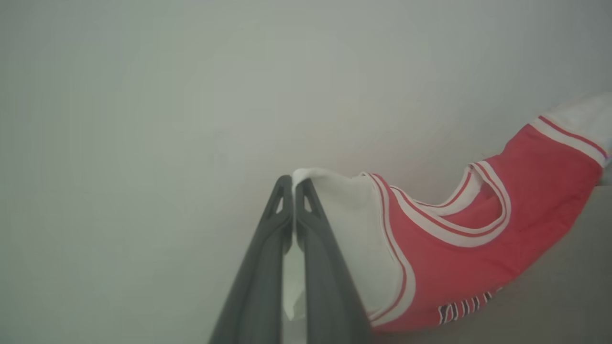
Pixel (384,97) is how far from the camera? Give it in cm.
approx. 31.0 cm
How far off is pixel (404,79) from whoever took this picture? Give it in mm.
approx. 309 mm
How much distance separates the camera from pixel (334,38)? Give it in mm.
approx. 268 mm
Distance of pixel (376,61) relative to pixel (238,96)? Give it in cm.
approx. 17.5 cm
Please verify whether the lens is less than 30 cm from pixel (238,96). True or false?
true
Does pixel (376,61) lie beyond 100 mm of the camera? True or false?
true
